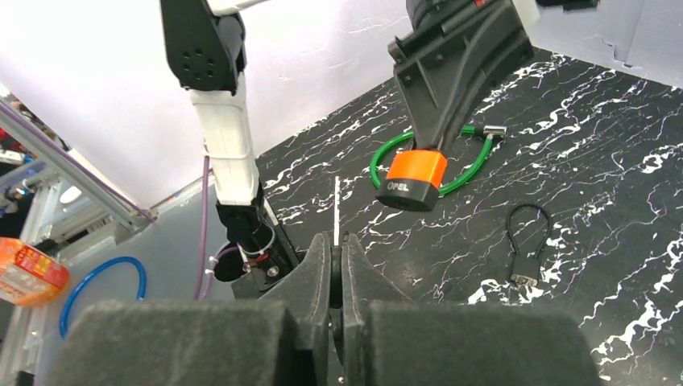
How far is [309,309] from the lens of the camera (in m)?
0.07

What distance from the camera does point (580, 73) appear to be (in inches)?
27.22

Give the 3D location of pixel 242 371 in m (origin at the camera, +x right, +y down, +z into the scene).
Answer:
(-0.009, 0.015, 0.030)

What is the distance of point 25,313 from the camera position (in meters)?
0.73

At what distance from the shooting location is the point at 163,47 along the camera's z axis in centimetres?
68.0

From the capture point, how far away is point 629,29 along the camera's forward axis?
634mm

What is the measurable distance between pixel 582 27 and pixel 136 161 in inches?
39.20

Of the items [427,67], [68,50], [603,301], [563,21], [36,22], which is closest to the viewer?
[427,67]

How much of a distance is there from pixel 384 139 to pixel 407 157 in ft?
1.63

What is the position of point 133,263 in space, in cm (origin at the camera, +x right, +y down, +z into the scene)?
(-43.5, 14.0, 72.3)

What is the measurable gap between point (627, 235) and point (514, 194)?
0.15 metres

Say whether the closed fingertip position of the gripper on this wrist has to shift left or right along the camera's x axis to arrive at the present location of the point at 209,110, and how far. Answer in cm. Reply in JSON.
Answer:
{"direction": "left", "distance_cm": 14.8}

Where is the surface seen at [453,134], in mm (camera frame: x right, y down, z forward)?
(86, -48, 267)

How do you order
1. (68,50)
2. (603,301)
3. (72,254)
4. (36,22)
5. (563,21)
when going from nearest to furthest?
1. (603,301)
2. (36,22)
3. (68,50)
4. (563,21)
5. (72,254)

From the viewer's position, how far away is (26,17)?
56.9cm

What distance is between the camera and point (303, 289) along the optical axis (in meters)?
0.09

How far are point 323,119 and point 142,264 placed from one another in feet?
1.70

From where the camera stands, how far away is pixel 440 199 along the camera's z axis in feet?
1.94

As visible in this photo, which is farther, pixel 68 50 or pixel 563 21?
pixel 563 21

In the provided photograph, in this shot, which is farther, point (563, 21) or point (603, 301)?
point (563, 21)

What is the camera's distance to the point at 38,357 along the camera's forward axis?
638mm

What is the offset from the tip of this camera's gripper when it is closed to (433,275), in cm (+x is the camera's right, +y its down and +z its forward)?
(14.1, 9.7, 35.6)

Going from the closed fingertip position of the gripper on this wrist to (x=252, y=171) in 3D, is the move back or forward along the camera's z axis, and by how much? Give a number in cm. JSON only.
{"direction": "forward", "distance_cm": 35.3}

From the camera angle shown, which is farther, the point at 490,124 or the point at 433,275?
the point at 490,124

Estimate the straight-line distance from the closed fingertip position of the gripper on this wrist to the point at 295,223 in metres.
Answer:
0.52

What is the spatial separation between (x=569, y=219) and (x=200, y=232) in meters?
0.67

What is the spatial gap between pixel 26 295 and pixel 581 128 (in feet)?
3.61
